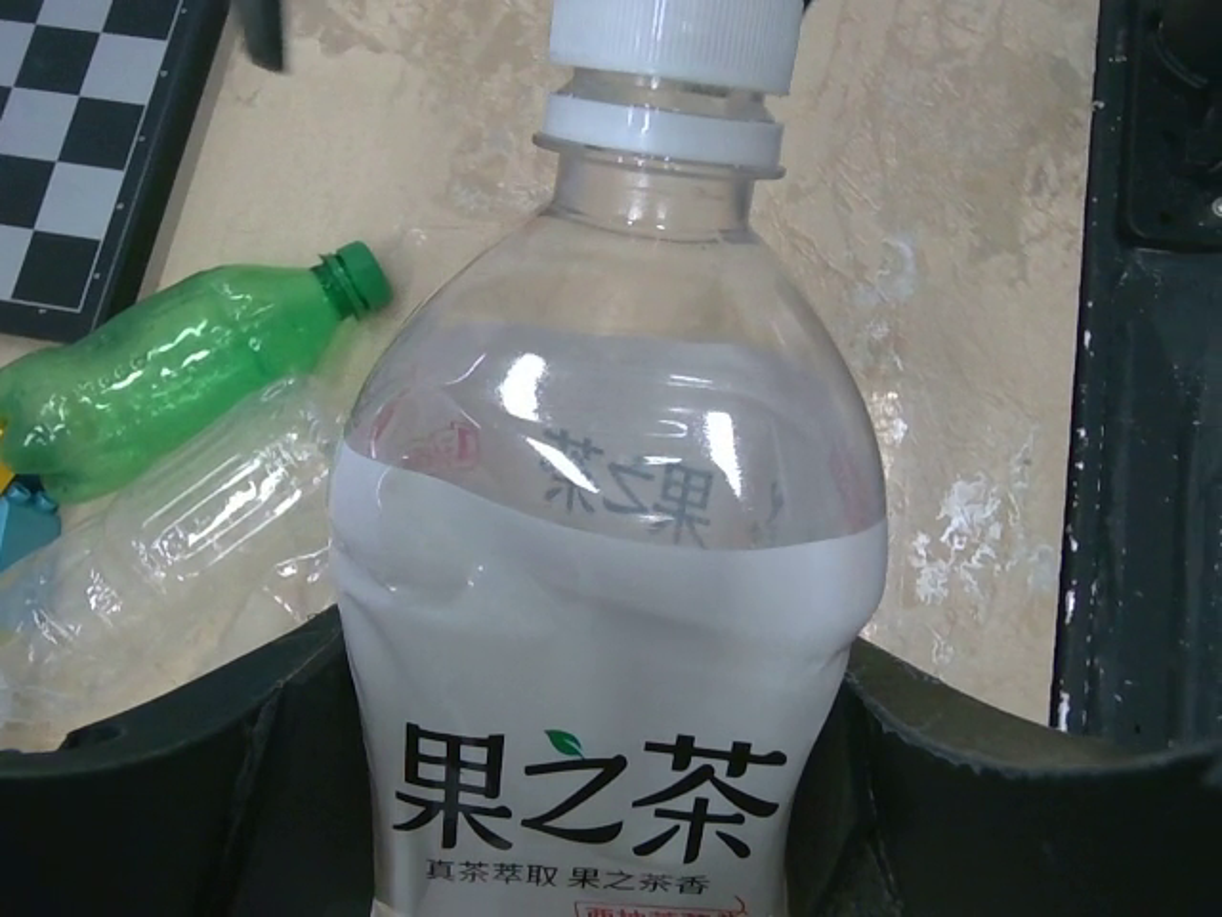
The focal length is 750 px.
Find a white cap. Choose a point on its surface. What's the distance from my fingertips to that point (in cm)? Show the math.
Where the fingertips would meet: pixel (582, 587), depth ≈ 14.8 cm
White cap: pixel (711, 42), depth ≈ 7.9 cm
Ahead = object depth - fingertip depth = 7.9 - 14.8 = -6.9 cm
Right of the fingertips ≈ 1.8 cm
Down from the fingertips ≈ -7.0 cm
Total distance = sqrt(ahead^2 + right^2 + down^2) = sqrt((-6.9)^2 + 1.8^2 + (-7.0)^2) = 10.0 cm
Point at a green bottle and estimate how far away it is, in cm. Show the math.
Pixel: (96, 409)
Opposite edges: (157, 295), (216, 417)
Span in pixels = sqrt((216 - 157)^2 + (417 - 295)^2) = 136 px
Actual span ≈ 5.4 cm
Distance from the camera = focal length * actual span / span in pixels = 750 * 5.4 / 136 = 29.8 cm
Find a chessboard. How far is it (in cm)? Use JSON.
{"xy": [104, 77], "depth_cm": 35.8}
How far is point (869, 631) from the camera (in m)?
0.304
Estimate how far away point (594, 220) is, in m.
0.090
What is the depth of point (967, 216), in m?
0.335
